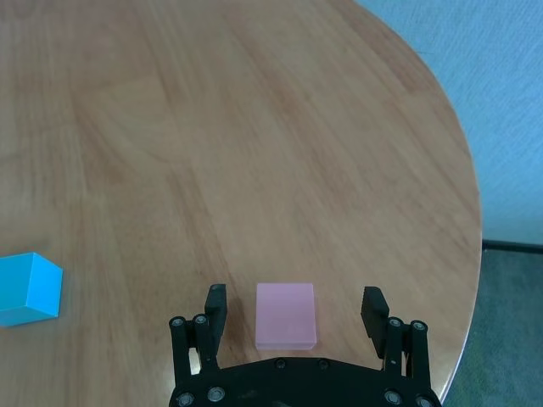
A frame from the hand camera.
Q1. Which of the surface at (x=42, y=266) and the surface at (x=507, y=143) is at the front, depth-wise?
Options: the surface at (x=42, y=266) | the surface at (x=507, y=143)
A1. the surface at (x=42, y=266)

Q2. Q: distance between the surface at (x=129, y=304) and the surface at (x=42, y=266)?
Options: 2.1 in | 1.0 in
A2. 2.1 in

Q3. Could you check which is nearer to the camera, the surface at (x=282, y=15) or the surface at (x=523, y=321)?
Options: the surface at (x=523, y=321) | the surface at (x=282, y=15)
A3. the surface at (x=282, y=15)

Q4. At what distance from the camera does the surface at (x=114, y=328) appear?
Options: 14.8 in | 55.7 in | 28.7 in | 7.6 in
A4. 7.6 in

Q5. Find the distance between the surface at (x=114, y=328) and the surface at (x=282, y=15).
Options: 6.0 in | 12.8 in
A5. 12.8 in

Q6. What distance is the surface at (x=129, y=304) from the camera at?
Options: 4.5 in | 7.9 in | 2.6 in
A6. 7.9 in

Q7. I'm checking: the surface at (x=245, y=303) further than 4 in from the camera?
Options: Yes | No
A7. Yes

